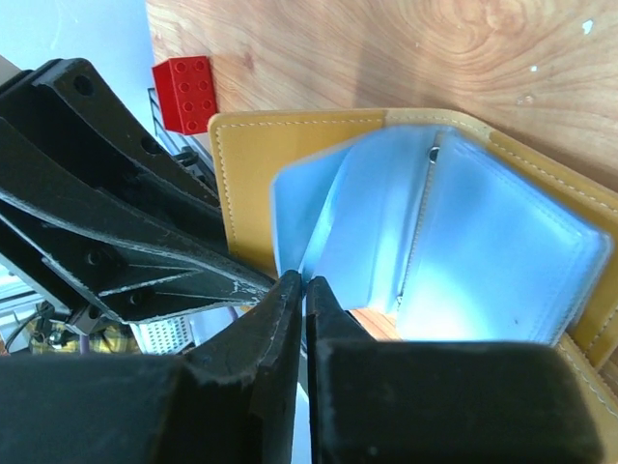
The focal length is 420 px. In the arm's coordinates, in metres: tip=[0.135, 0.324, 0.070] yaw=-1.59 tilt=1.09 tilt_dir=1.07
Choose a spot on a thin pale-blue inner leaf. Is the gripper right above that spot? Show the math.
Thin pale-blue inner leaf: at (326, 217)
Spot straight below the gripper: (358, 263)
Offset right in the picture ≈ 0.003 m
Offset up in the picture ≈ 0.023 m
Picture right, in the arm's axes = (cos(yaw), sin(yaw)) = (cos(-1.59), sin(-1.59)) = (-0.019, -1.000)
Picture up, in the arm's axes = (-sin(yaw), cos(yaw)) = (1.000, -0.019)
Move = offset right × picture right + offset up × picture up = 0.003 × (-0.019, -1.000) + 0.023 × (1.000, -0.019) = (0.023, -0.003) m
Goal = tip + move = (0.135, 0.324) + (0.023, -0.003) = (0.158, 0.321) m
Length of the move = √(0.023² + (-0.003)²) = 0.023 m
Lined up (within 0.02 m)? 0.023 ≥ 0.02, so no
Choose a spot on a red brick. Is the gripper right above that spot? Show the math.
Red brick: at (186, 92)
Spot straight below the gripper: (358, 263)
Offset right in the picture ≈ -0.263 m
Offset up in the picture ≈ 0.035 m
Picture right, in the arm's axes = (cos(yaw), sin(yaw)) = (cos(-1.59), sin(-1.59)) = (-0.019, -1.000)
Picture up, in the arm's axes = (-sin(yaw), cos(yaw)) = (1.000, -0.019)
Move = offset right × picture right + offset up × picture up = -0.263 × (-0.019, -1.000) + 0.035 × (1.000, -0.019) = (0.040, 0.262) m
Goal = tip + move = (0.135, 0.324) + (0.040, 0.262) = (0.175, 0.586) m
Length of the move = √(0.040² + 0.262²) = 0.265 m
Lined up (within 0.02 m)? 0.265 ≥ 0.02, so no
